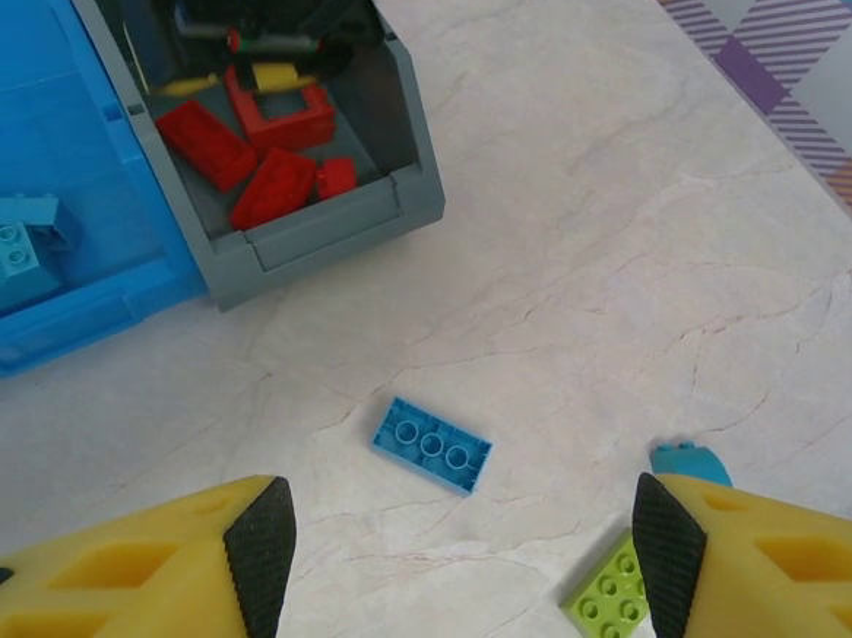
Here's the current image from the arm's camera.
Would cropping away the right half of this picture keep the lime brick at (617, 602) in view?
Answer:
no
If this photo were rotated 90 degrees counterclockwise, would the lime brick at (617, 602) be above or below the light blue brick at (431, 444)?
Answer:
above
